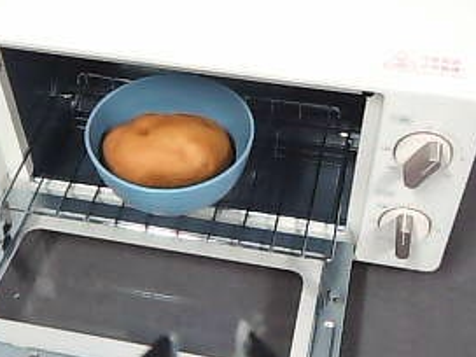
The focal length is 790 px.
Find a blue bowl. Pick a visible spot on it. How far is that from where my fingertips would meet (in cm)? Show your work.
Where the fingertips would meet: at (214, 352), depth ≈ 13.4 cm
Blue bowl: at (160, 93), depth ≈ 58.7 cm
Ahead = object depth - fingertip depth = 58.7 - 13.4 = 45.3 cm
Right of the fingertips ≈ -4.1 cm
Down from the fingertips ≈ -10.6 cm
Distance = sqrt(ahead^2 + right^2 + down^2) = sqrt(45.3^2 + (-4.1)^2 + (-10.6)^2) = 46.7 cm
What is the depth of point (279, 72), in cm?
49.1
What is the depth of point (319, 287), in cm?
58.7
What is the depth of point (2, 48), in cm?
54.9
